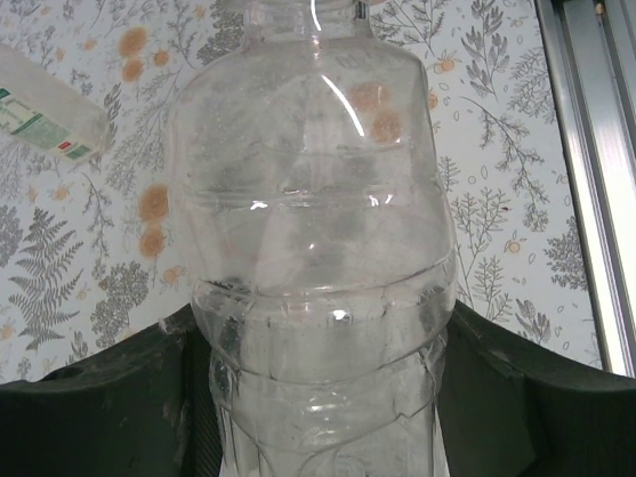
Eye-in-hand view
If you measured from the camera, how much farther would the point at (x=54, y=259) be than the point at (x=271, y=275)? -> 40 centimetres.
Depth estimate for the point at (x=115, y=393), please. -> 7 centimetres.
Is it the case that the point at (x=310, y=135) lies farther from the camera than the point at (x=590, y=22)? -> Nope.
